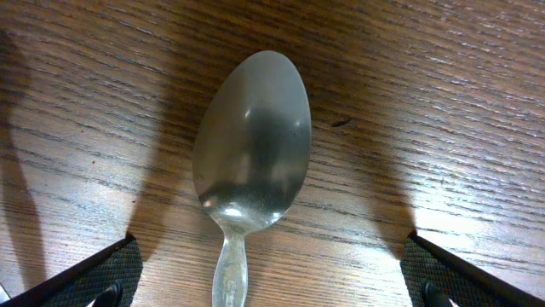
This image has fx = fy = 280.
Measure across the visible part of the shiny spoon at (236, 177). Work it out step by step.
Real size ≈ 2.8 cm
Edges: (192, 168), (298, 190)
Apparent size = √((298 − 192)² + (190 − 168)²) = 108 px
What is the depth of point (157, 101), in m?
0.072
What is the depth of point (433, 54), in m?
0.066
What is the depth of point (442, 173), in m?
0.082
